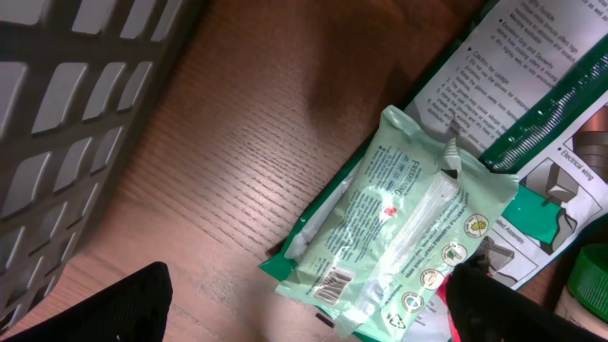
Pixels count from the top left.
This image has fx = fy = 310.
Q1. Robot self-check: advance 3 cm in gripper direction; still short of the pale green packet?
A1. Yes.

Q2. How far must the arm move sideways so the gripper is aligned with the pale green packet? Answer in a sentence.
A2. The left-right offset of the pale green packet with respect to the end effector is 5.3 cm right.

